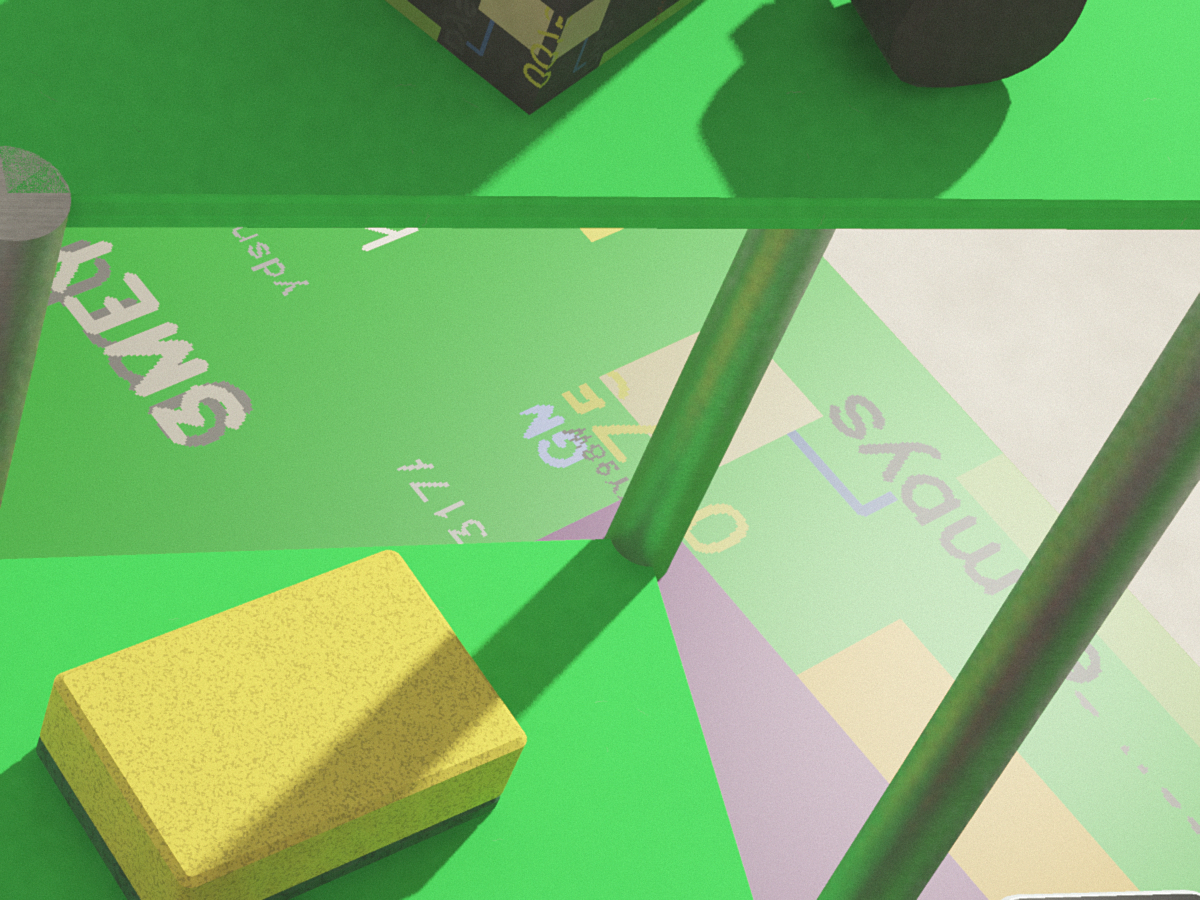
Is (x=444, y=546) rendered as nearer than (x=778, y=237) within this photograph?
No

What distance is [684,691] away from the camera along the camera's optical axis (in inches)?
36.19

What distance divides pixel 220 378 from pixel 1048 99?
1.268ft

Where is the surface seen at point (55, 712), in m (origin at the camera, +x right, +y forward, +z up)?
(-0.136, 0.829, -0.066)

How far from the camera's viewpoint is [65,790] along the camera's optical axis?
83.9 centimetres

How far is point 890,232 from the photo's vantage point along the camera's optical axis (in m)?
2.259

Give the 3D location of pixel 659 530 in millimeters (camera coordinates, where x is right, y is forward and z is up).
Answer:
(17, 930, -23)

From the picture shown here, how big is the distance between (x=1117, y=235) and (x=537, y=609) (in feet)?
4.795

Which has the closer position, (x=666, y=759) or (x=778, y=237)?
(x=778, y=237)

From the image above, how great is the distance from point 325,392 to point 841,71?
376 millimetres

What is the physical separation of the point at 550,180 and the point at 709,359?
0.310 meters

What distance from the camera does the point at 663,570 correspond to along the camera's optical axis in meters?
0.949

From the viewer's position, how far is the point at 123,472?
92.3 cm

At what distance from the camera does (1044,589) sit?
2.329ft

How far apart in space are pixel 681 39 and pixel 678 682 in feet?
1.135

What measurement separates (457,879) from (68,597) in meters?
0.129

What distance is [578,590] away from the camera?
931mm

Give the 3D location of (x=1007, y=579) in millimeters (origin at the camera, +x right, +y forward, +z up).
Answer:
(122, 990, -39)

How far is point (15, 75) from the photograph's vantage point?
55.3cm

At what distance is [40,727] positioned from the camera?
33.62 inches
